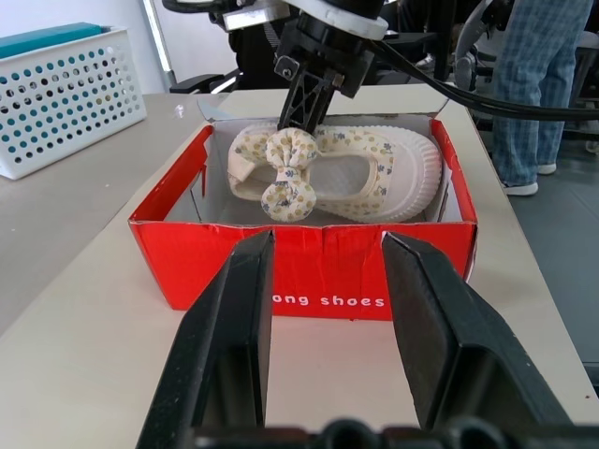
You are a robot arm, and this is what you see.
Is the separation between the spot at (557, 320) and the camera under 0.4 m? Yes
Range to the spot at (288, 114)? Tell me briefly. Roughly 0.249 m from the viewpoint.
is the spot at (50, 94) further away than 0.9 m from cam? No
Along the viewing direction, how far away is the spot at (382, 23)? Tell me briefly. About 0.216 m from the camera.
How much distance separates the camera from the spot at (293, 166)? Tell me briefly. 0.244 m from the camera.
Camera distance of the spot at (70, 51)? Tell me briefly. 0.490 m, roughly.
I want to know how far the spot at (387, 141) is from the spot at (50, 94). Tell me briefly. approx 0.480 m
